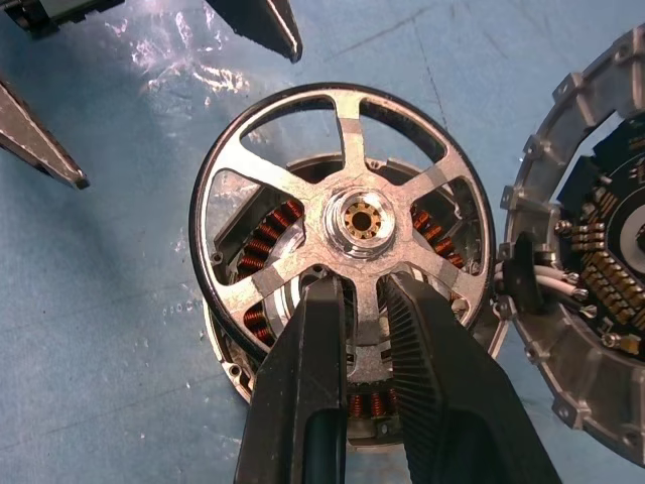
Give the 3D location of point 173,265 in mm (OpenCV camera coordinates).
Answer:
(-60, 9, 160)

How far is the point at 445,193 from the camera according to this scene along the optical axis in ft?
0.376

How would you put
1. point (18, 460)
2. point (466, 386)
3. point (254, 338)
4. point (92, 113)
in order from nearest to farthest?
point (466, 386), point (254, 338), point (18, 460), point (92, 113)

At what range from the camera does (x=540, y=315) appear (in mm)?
111

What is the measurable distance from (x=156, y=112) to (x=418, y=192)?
0.451ft

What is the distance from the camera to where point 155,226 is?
165mm

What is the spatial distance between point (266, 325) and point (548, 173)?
0.090 meters

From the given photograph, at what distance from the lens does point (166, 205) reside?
16.9cm

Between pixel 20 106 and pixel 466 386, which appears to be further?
pixel 20 106

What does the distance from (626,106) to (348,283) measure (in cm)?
8.0

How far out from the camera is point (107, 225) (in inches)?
6.43

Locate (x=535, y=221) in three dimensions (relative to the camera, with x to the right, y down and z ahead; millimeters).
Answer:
(61, -7, 113)

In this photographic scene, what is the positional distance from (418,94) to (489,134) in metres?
0.042

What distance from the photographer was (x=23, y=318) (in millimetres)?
148

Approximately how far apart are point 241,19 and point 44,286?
0.407 ft

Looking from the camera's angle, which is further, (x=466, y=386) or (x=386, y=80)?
(x=386, y=80)

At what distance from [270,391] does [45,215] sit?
150mm

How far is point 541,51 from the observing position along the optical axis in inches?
9.10

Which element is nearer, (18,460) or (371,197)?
(371,197)

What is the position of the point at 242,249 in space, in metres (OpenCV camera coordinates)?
(-0.022, 0.002, 0.113)

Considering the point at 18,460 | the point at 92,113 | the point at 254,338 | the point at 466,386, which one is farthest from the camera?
the point at 92,113

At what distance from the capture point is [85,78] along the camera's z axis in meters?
0.186

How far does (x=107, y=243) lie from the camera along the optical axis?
16.1 cm
